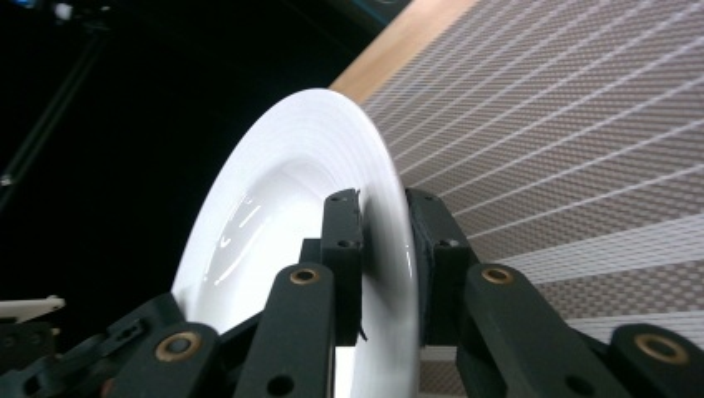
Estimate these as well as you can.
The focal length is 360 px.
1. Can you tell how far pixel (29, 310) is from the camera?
24.6 cm
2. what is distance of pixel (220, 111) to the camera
127.9 cm
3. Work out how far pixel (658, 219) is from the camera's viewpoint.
9.7 cm
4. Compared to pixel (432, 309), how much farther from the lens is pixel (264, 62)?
122.6 cm
